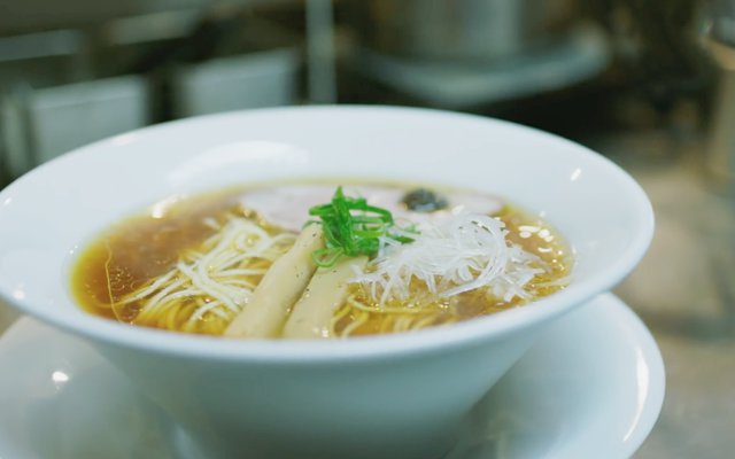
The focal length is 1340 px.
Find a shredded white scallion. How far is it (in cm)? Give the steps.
Position in the image: (453, 262)
Edge pixels: (356, 273), (538, 257)
Apparent size = sqrt((538 - 356)**2 + (273 - 257)**2) = 183 px
Physical size ~ 6.0 cm
Depth = focal length * physical size / apparent size = 1340 * 6.0 / 183 = 43.9 cm
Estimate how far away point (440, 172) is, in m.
0.520
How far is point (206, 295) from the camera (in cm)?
44.1
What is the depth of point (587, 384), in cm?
42.1
